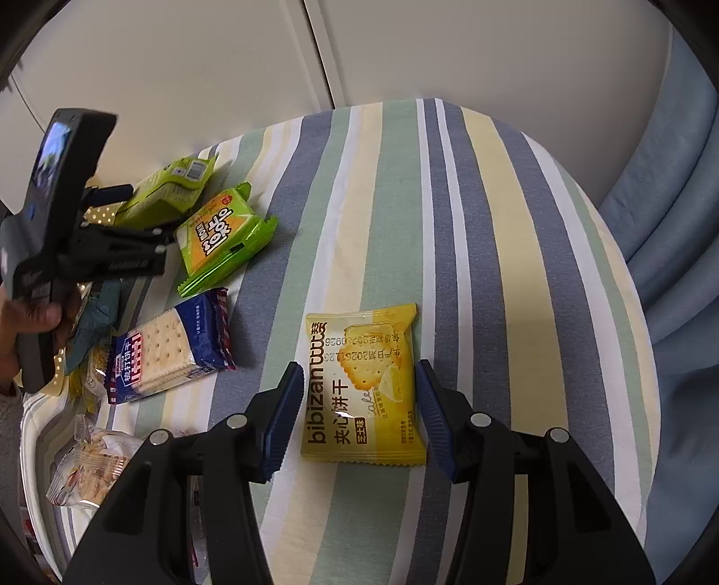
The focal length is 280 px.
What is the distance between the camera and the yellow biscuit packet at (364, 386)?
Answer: The depth is 11.3 centimeters.
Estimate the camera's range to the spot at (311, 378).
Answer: About 12.0 centimeters from the camera.
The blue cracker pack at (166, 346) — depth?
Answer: 13.1 centimeters from the camera.
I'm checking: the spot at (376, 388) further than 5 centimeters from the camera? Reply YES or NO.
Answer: YES
